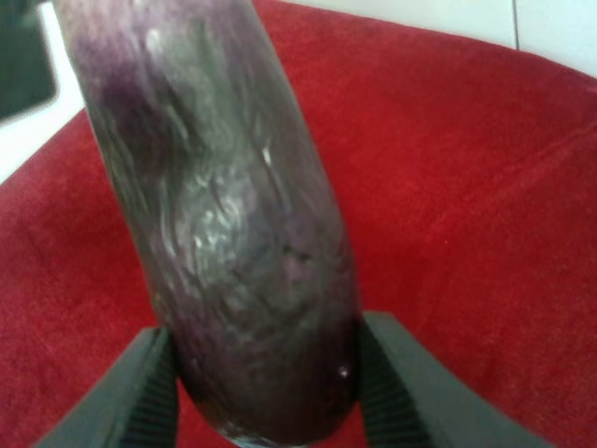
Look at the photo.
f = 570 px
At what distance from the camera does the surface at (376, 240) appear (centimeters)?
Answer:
The depth is 36.8 centimeters.
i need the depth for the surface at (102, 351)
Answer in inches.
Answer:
Roughly 16.0 inches from the viewpoint.
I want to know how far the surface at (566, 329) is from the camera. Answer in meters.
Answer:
0.292 meters, roughly.
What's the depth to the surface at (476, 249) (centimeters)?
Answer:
33.8 centimeters or so.
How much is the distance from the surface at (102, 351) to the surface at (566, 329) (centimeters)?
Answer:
Estimated: 30.0 centimeters.
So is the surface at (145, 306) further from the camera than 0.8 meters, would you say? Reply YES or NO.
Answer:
NO
